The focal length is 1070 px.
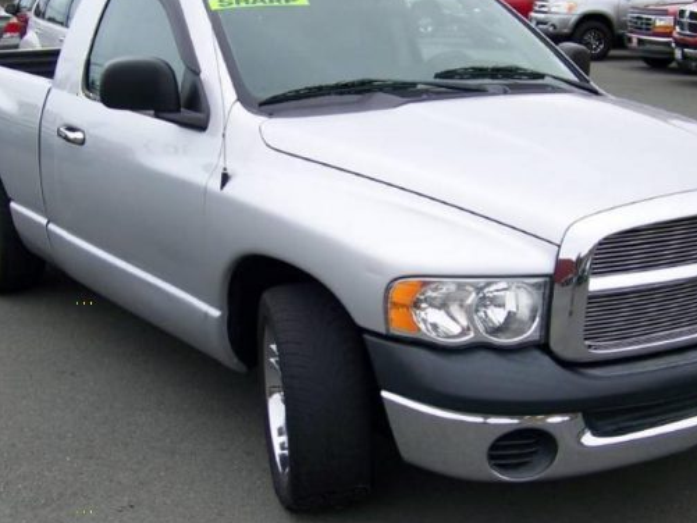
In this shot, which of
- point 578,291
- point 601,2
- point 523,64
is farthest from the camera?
point 601,2

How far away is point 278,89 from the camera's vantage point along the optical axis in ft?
12.9

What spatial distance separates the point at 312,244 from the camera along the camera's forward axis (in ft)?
10.7

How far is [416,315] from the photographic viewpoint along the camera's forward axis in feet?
9.92

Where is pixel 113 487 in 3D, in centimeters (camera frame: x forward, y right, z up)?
(381, -83, -80)

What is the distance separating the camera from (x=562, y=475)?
3053 millimetres

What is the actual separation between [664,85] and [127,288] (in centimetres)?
1476

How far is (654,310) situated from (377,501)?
3.92ft

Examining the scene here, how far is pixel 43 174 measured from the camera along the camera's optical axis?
5042mm

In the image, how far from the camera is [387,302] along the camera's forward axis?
3.04 m

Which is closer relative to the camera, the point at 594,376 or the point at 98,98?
the point at 594,376

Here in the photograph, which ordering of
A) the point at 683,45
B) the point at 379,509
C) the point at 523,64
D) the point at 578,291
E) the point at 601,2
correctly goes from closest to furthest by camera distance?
the point at 578,291, the point at 379,509, the point at 523,64, the point at 683,45, the point at 601,2

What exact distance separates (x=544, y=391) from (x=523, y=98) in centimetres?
150

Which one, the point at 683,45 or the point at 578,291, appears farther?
the point at 683,45

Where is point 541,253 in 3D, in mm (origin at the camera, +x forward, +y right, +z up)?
(2974, 540, 22)

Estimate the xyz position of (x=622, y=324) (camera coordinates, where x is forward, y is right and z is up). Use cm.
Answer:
(307, 79, -18)

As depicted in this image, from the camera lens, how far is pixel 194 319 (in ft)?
13.2

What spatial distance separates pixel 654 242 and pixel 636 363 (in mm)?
355

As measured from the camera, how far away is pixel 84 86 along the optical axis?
4.80 meters

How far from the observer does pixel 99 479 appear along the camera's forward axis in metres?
3.87

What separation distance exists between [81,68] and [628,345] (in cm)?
291

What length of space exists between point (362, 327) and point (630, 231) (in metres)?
0.82

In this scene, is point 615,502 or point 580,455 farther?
point 615,502
